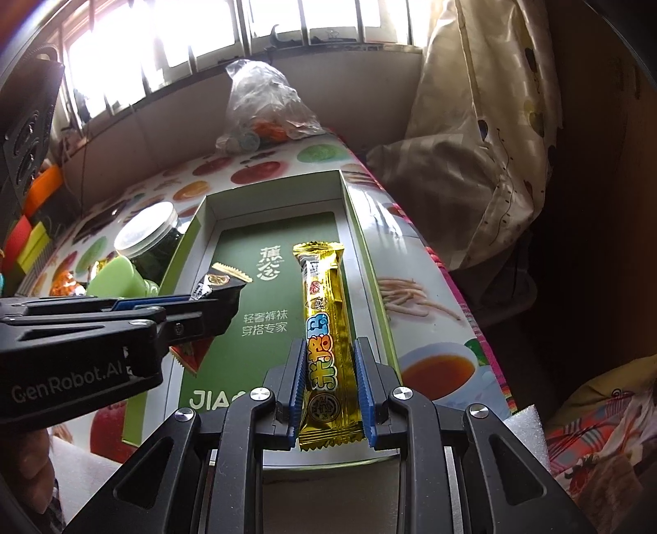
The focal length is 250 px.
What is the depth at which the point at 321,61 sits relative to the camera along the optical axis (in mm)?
439

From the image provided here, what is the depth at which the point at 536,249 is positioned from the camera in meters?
0.504

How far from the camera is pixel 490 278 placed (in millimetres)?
501

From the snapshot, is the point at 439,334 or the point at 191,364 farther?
the point at 439,334

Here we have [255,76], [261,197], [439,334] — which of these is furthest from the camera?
[255,76]

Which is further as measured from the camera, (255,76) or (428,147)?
(428,147)

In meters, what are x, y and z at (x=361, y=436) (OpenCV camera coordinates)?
(0.016, 0.070, 0.097)

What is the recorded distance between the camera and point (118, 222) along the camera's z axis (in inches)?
13.70

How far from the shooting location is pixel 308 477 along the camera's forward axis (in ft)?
0.320

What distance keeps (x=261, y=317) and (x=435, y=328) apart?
4.59 inches

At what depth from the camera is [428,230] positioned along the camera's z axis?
514mm

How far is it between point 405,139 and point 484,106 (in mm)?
244

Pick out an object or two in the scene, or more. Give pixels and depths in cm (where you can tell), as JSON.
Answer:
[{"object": "patterned curtain", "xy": [492, 136], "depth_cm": 34.4}, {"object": "barred window", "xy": [172, 41]}]

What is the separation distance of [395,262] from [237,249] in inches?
5.58

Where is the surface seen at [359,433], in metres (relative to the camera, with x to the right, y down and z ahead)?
(0.014, 0.069, 0.098)

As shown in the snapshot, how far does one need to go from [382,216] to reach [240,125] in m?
0.380

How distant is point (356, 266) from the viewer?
19.2cm

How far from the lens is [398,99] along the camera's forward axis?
1.707 ft
